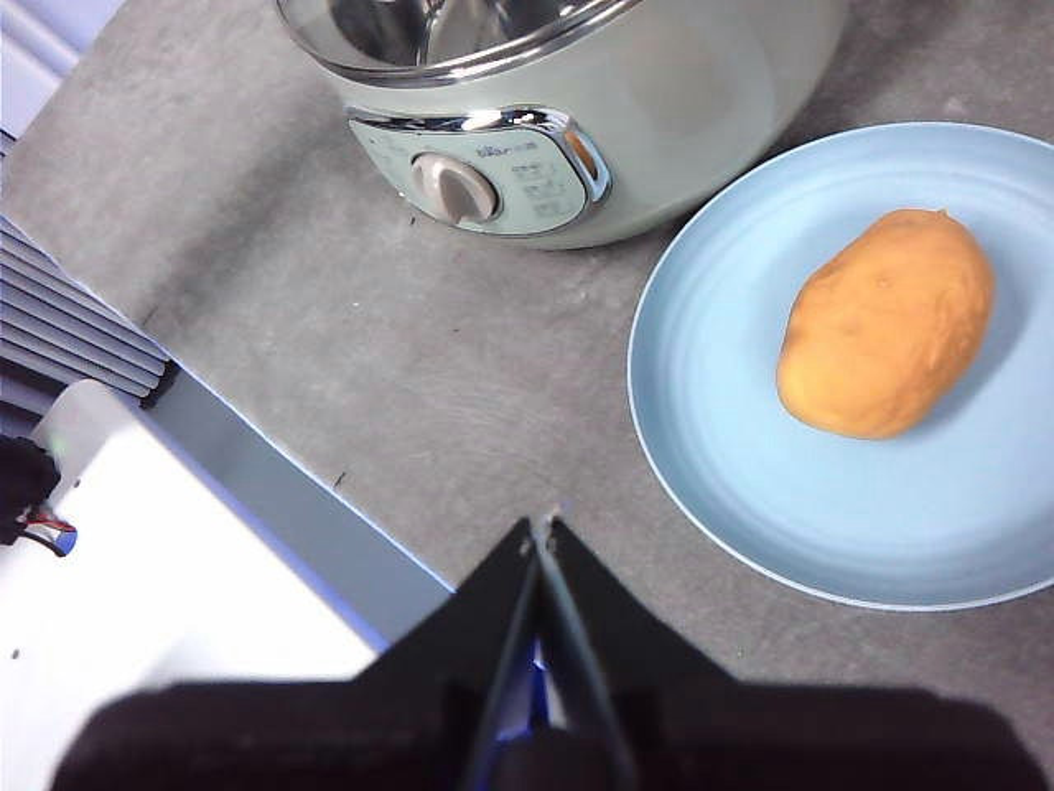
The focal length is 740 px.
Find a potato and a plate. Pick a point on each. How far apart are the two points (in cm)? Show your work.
Potato: pixel (888, 323), depth ~ 25.4 cm
Plate: pixel (725, 447), depth ~ 31.5 cm
Gap in the image plane ~ 6.1 cm
Depth gap = 31.5 - 25.4 = 6.1 cm
Total distance = sqrt(gap in the image plane**2 + depth gap**2) = sqrt(6.1**2 + 6.1**2) = 8.6 cm
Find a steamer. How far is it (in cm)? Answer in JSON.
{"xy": [692, 116], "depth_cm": 29.9}
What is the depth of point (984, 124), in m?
0.329
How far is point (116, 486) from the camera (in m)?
0.457
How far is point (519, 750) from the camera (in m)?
0.070
